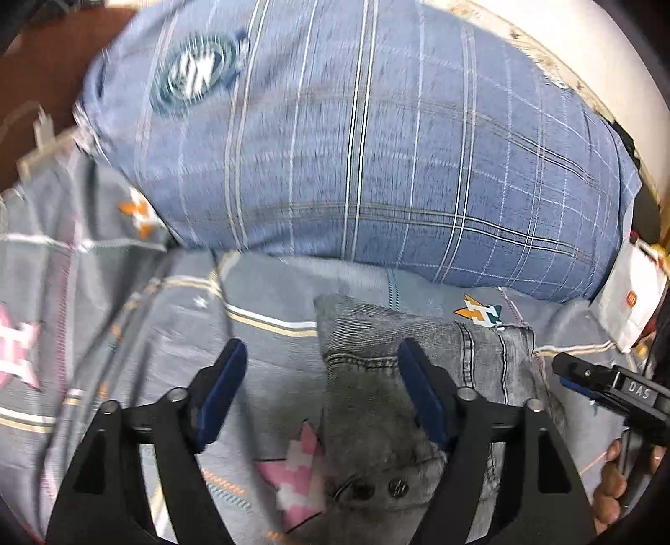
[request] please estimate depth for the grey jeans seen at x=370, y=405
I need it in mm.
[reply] around 161 mm
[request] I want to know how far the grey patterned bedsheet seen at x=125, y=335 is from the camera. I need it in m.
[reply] around 0.223 m
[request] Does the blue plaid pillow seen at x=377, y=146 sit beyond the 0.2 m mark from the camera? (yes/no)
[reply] yes
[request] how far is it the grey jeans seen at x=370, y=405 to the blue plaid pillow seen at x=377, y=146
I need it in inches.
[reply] around 11.7 in
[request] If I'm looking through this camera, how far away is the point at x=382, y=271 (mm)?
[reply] around 353 mm
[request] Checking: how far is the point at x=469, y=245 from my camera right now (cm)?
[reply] around 35.3 cm
